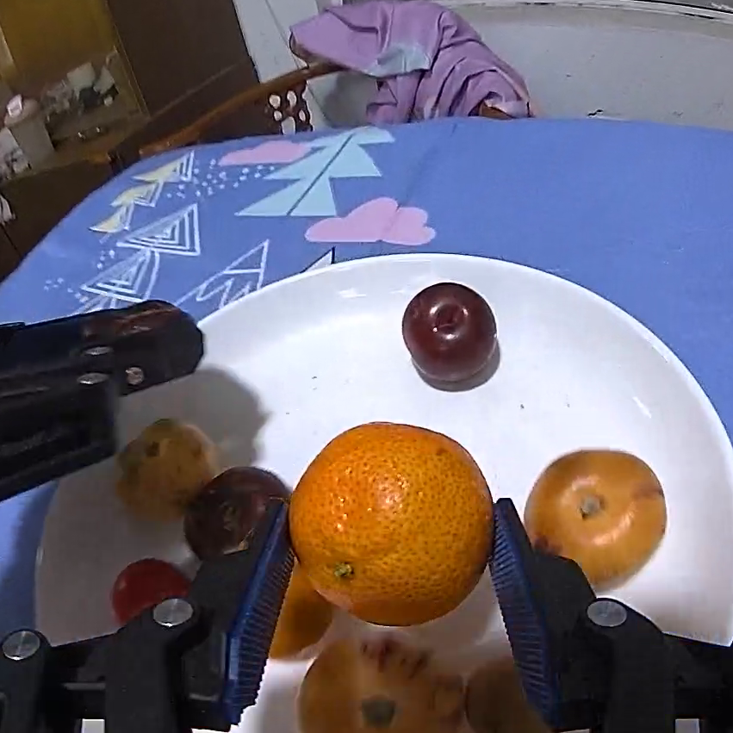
Asked to hand over the left-hand one of the two as seen in the picture, which would you give, the yellow-orange fruit at [597, 515] or the mottled orange fruit at [377, 713]?
the mottled orange fruit
Which way would a fan aimed from the yellow-orange fruit at [597, 515] at the mottled orange fruit at [377, 713] push the air, left or right as seen by the camera?
left
Cropping away the upper part of the picture bit by bit, which of the single red plum or the mottled orange fruit at [377, 713] is the last to remain?
the mottled orange fruit
If both were the same real size, which would look smaller in the photo: the mottled orange fruit at [377, 713] or the single red plum?
the single red plum
If you convert top-origin pixel y to y-up coordinates using y' = height - y, which has the larger y', the yellow-orange fruit at [597, 515] or the mottled orange fruit at [377, 713]?
the yellow-orange fruit
Turning the photo upside down by flipping it top to bottom, on which side would the plate at [674, 377] appear, left or right?
right
